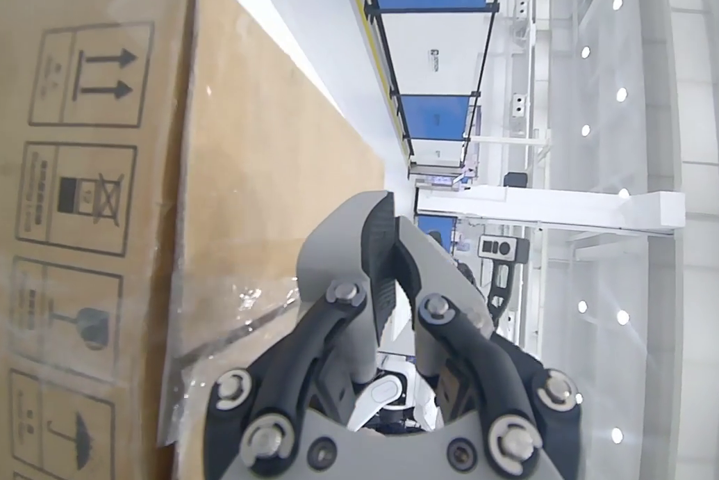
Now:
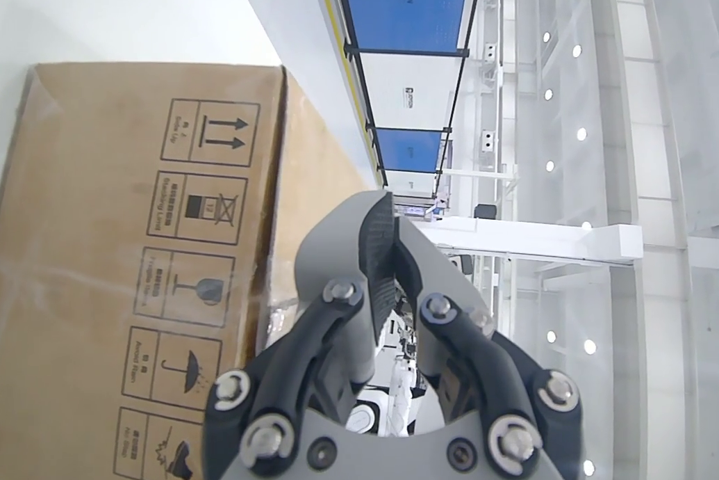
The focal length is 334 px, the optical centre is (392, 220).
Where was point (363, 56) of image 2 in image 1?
[385, 17]
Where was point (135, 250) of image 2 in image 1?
[5, 260]
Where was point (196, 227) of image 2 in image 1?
[72, 228]
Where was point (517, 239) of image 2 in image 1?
[549, 208]
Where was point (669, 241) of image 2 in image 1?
[714, 209]
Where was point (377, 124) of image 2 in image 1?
[401, 90]
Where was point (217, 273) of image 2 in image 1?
[100, 299]
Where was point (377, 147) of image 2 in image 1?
[402, 116]
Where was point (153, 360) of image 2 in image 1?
[39, 419]
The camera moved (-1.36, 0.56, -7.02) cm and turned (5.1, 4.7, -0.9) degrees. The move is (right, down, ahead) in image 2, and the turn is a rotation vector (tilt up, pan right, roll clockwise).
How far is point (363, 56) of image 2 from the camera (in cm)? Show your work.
Same point in image 1: (385, 17)
Lens distortion: small
Corrected for the turn = (385, 17) rotated by (-5.1, -4.7, 0.9) degrees = (361, 55)
Shift in x = 361 - 363 = -2 px, too small to triangulate
Estimated depth ≈ 317.0 cm
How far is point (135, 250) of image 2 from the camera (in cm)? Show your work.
Same point in image 1: (5, 260)
Lens distortion: too large to triangulate
Estimated depth ≈ 16.3 cm
